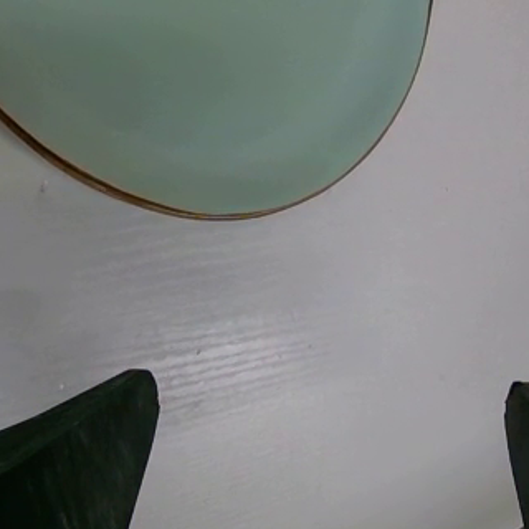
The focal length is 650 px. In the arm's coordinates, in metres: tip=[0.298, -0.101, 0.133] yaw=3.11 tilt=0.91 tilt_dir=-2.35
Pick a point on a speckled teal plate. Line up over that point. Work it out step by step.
Speckled teal plate: at (205, 63)
Spot straight below the gripper: (122, 293)
Offset right in the picture: about 0.036 m
Offset up in the picture: about 0.081 m
Picture right, in the arm's axes = (cos(yaw), sin(yaw)) = (cos(3.11), sin(3.11)) = (-1.000, 0.032)
Picture up, in the arm's axes = (-sin(yaw), cos(yaw)) = (-0.032, -1.000)
Move = offset right * picture right + offset up * picture up = 0.036 * (-1.000, 0.032) + 0.081 * (-0.032, -1.000) = (-0.039, -0.080) m
Goal = tip + move = (0.298, -0.101) + (-0.039, -0.080) = (0.259, -0.181) m
Distance to move = sqrt((-0.039)^2 + (-0.080)^2) = 0.089 m
Lined up before the move (within 0.02 m)? 0.089 >= 0.02, so no
